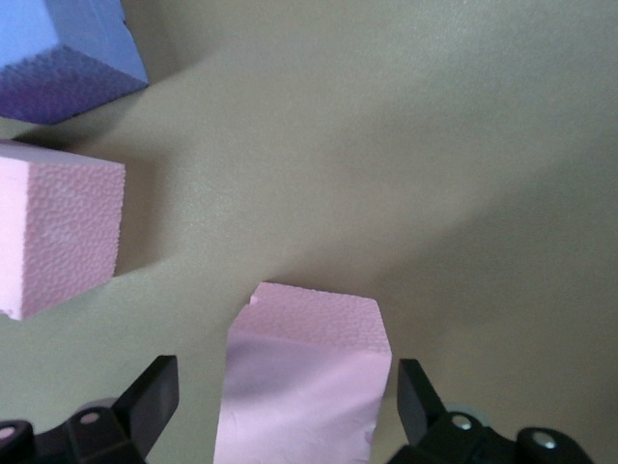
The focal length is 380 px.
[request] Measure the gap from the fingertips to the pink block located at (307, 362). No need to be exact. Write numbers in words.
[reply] four centimetres
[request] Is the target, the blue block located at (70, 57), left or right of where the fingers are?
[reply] left
